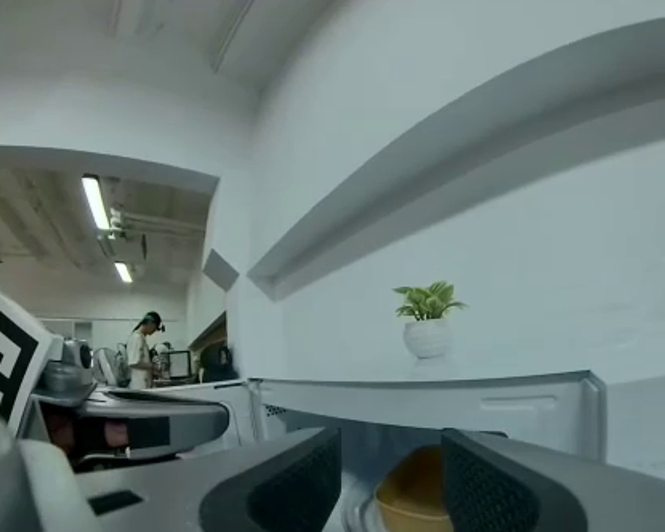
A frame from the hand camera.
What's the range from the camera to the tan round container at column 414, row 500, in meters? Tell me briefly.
Maybe 0.213 m.

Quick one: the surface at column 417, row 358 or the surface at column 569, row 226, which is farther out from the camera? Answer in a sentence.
That's the surface at column 569, row 226.

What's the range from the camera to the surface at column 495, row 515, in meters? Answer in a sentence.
It's about 0.040 m away.

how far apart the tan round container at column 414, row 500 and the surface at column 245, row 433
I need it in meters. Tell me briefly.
About 0.239 m.

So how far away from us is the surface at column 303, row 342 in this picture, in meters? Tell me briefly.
Maybe 1.063 m.

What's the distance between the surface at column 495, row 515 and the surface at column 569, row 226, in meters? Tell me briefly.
Estimated: 0.518 m.

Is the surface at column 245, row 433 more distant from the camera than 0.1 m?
yes

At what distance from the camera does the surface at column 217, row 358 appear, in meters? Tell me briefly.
About 1.279 m.

